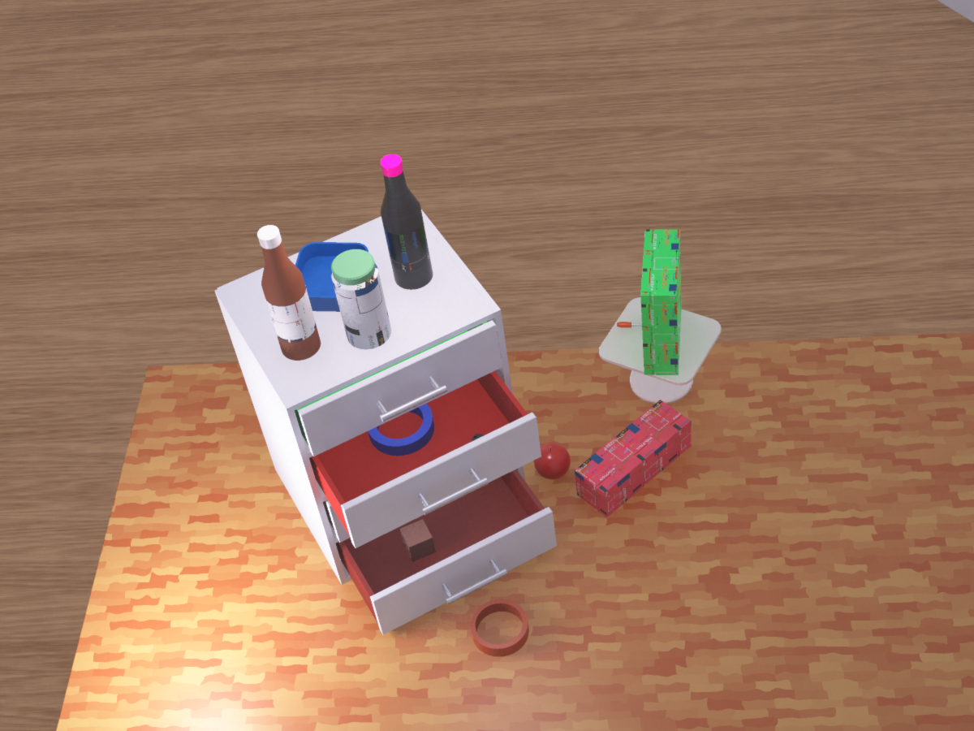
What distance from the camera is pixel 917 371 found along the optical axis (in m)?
2.706

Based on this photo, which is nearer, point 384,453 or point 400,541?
point 384,453

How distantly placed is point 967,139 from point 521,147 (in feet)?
4.028

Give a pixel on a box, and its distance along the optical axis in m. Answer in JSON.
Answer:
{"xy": [661, 302], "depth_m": 2.481}

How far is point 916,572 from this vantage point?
2432 millimetres

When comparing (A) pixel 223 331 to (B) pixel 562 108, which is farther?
(B) pixel 562 108

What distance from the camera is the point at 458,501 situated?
2.605 metres

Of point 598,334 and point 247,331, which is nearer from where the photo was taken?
point 247,331

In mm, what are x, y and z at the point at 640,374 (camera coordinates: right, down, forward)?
(278, 15, 2760)

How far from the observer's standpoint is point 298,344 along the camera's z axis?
223.5cm

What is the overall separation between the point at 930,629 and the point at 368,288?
101.6 cm

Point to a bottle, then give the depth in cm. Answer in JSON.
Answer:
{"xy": [404, 228], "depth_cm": 224.0}

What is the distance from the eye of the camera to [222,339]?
13.045 ft

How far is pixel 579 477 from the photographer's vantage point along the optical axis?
2.555 metres

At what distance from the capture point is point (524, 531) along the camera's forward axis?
245.2 cm

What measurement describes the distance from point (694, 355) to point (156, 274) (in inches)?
78.56

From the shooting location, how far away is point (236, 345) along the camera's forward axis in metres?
2.429

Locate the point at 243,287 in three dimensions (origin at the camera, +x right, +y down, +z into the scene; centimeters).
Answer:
(-37.9, -12.2, 237.7)

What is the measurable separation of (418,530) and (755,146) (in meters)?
2.128
